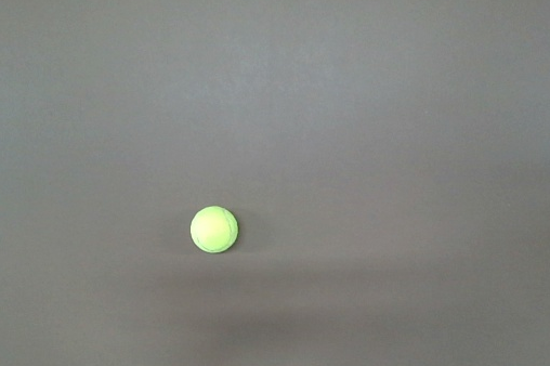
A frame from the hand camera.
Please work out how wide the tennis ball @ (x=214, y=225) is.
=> Approximately 65 millimeters.
